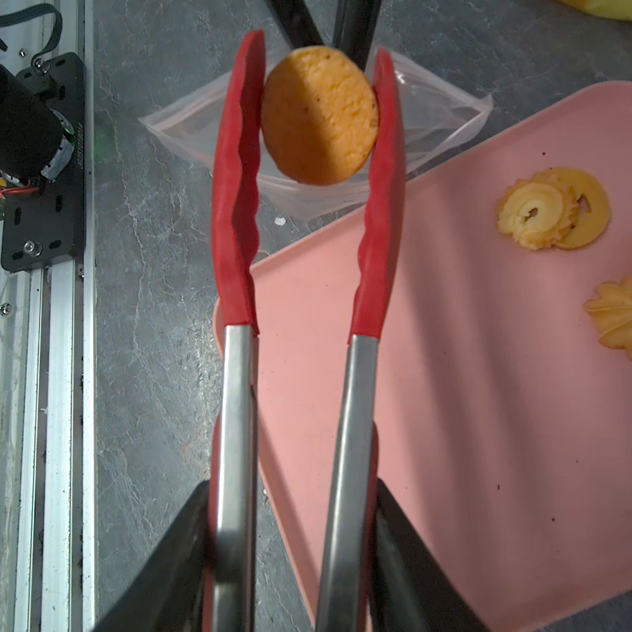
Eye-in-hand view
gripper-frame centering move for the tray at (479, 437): Right 0.102 m; down 0.060 m.
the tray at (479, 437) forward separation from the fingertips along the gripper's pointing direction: 0.083 m.
